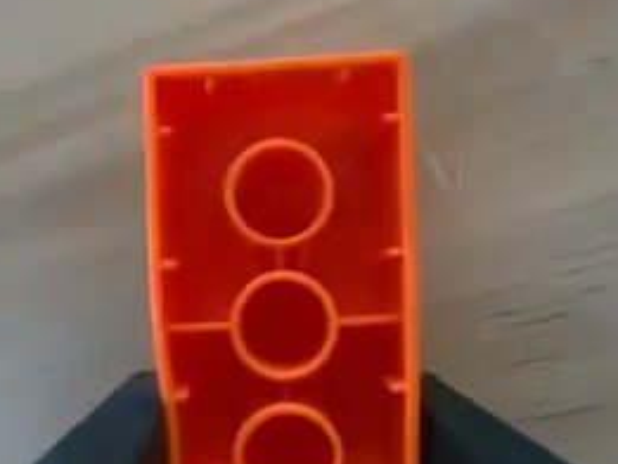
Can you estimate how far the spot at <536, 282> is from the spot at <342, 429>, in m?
0.034

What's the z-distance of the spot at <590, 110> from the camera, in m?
0.110

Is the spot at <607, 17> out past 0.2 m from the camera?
No.

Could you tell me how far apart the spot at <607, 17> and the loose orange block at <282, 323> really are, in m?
0.061

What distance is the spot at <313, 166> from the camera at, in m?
0.095

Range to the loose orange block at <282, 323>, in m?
0.096

